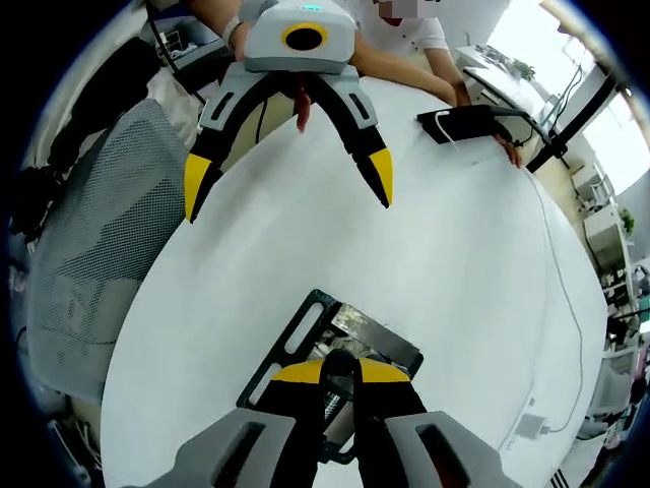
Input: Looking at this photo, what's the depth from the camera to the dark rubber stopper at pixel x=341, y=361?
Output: About 0.117 m.
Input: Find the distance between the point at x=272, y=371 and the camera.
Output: About 0.180 m.
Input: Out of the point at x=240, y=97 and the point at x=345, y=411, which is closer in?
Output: The point at x=240, y=97.
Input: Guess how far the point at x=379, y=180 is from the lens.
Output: About 0.162 m.
